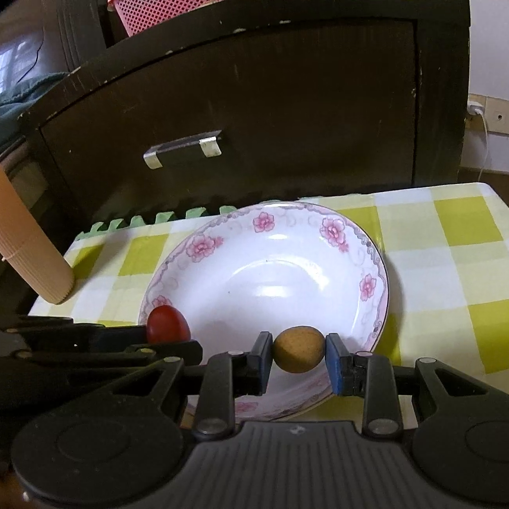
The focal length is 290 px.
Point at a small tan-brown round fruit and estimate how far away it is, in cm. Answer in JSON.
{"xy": [298, 349], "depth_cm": 13.2}
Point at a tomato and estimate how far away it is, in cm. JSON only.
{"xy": [167, 324], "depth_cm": 16.6}
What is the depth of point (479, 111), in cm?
46.2
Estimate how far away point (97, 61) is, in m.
0.185
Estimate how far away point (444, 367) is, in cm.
8.2
